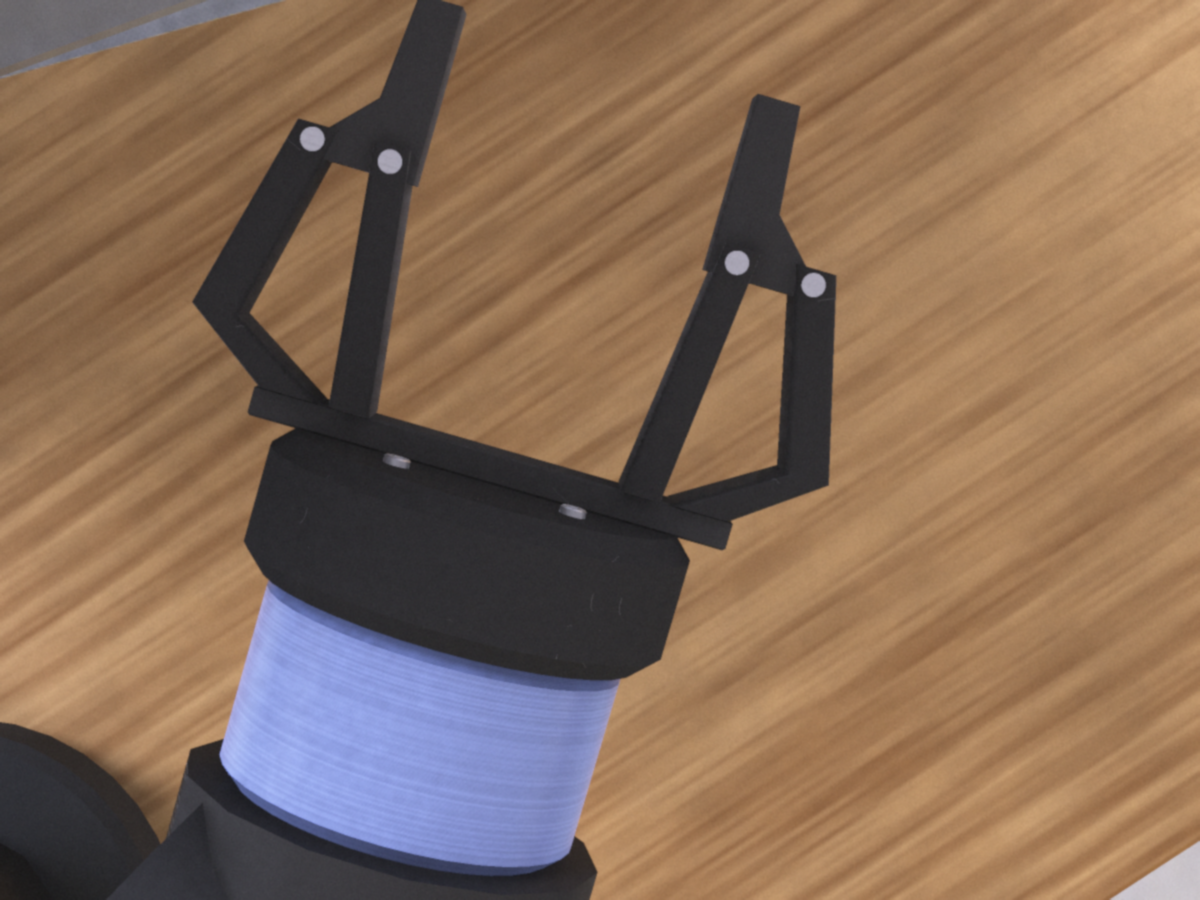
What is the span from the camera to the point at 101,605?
28.16 inches

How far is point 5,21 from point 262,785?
15.63 inches

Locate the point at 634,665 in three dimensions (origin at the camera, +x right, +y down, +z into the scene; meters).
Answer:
(0.006, 0.040, 0.398)

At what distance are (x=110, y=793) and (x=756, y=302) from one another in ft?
0.870

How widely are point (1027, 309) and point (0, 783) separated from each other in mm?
366

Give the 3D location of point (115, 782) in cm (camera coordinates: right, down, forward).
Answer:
(-16.0, 11.0, 70.8)

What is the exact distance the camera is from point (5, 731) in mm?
694

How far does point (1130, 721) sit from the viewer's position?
2.331 feet

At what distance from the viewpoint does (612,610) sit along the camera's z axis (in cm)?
38.8

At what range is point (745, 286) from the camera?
40.4 centimetres

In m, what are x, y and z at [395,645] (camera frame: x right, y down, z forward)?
(-0.037, 0.035, 0.385)

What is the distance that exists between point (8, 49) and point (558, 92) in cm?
18.2

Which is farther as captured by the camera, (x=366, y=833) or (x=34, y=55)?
(x=34, y=55)

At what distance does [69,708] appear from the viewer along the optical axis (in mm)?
715

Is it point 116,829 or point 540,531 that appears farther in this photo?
point 116,829

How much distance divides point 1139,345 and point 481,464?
366 millimetres

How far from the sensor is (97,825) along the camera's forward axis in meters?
0.679

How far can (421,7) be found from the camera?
40.1 cm

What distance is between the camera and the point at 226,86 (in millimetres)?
718

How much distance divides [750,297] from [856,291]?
0.116 ft

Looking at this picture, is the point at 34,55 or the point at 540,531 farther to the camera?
the point at 34,55
